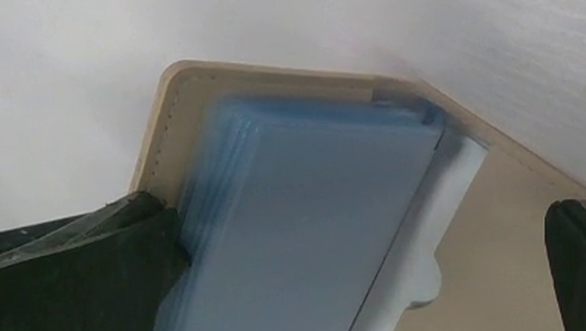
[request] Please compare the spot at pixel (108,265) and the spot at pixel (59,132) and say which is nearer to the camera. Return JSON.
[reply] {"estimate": "spot at pixel (108,265)"}
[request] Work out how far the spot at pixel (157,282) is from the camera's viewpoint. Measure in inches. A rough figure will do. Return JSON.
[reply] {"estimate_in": 6}
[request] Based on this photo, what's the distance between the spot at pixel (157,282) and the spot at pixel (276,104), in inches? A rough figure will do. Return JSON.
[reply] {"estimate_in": 2}
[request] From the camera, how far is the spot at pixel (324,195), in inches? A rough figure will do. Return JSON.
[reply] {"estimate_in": 7}
